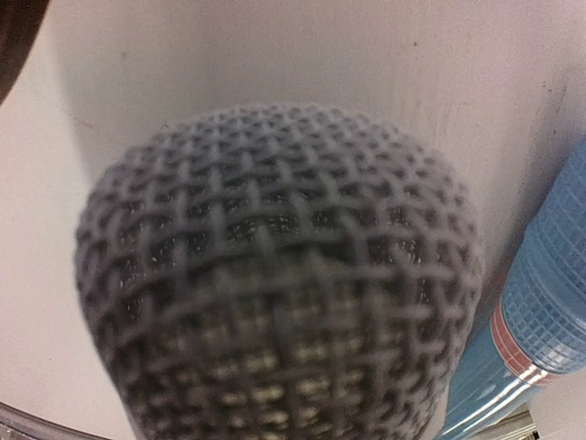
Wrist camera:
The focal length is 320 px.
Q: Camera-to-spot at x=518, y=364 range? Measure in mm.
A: 68 mm
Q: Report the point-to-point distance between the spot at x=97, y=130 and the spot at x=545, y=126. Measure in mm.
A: 111 mm
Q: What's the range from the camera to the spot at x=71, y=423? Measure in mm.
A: 218 mm
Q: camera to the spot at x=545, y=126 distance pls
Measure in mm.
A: 60 mm
